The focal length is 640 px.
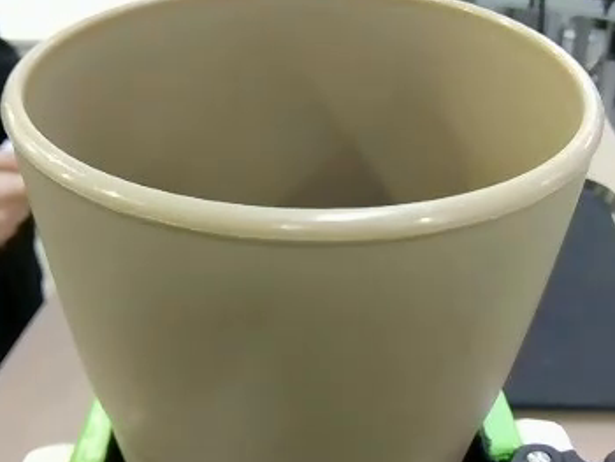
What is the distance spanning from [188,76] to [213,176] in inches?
0.88

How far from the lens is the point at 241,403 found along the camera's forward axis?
71mm

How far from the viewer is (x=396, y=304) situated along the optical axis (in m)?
0.06

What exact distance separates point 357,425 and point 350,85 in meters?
0.07

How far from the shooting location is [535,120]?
0.10 meters

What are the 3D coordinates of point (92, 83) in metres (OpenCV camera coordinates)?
(-0.035, -0.024, 0.099)

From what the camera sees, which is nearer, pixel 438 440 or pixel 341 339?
pixel 341 339

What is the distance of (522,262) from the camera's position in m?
0.07

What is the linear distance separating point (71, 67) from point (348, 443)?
0.07 meters

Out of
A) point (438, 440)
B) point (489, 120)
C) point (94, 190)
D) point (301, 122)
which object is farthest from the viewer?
point (301, 122)

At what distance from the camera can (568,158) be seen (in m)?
0.07

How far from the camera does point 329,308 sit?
6.2 centimetres

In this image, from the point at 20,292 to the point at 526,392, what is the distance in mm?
570

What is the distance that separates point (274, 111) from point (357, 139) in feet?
0.06

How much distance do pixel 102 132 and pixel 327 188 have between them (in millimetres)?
52

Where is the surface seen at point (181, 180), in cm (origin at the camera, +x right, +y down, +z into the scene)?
(-2.5, -1.0, 12.4)

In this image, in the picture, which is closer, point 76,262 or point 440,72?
point 76,262

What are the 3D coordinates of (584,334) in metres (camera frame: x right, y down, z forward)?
(0.235, 0.091, 0.508)

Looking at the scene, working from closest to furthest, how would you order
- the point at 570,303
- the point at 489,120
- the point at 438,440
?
the point at 438,440 < the point at 489,120 < the point at 570,303

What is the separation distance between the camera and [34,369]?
463 mm

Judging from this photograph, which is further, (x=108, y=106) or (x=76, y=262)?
(x=108, y=106)

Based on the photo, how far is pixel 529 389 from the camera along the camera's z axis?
0.46 meters

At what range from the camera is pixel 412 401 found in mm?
75
